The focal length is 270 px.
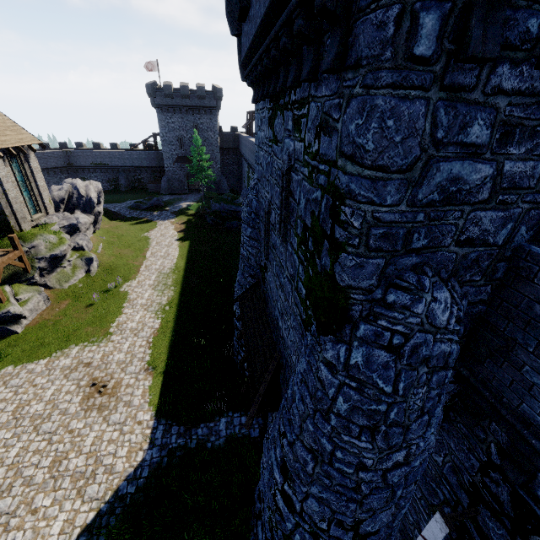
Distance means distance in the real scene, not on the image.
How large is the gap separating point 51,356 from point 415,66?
1994 centimetres

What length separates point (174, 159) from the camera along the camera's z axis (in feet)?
158

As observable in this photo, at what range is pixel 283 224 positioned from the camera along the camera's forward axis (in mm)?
6754

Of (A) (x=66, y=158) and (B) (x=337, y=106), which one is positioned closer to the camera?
(B) (x=337, y=106)

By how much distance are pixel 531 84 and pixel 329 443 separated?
579 centimetres

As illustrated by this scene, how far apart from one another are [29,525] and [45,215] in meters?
22.9

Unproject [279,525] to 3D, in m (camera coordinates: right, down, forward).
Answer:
(0.23, 6.17, 6.53)

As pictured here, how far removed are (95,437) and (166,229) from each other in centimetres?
2593

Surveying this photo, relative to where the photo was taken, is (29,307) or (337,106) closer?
(337,106)

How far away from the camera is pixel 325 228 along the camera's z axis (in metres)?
4.30

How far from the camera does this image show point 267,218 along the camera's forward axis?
29.7 ft

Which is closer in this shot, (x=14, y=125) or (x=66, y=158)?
(x=14, y=125)

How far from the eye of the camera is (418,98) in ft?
9.34

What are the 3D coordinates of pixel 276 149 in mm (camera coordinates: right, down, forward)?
(175, -3324, 7465)

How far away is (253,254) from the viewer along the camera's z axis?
482 inches

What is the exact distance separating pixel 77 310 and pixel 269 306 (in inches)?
639

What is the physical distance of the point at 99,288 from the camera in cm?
2139

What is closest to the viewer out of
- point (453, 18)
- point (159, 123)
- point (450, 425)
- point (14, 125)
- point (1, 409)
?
point (453, 18)

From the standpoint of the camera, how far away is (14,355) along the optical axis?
15.3 meters

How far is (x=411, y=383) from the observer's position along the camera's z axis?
3.99 metres

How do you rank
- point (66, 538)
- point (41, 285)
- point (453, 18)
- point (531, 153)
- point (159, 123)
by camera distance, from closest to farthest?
point (453, 18) → point (531, 153) → point (66, 538) → point (41, 285) → point (159, 123)

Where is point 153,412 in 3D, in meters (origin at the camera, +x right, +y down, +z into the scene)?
(-5.51, 6.71, 12.73)

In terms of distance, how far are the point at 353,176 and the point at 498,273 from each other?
3011 mm
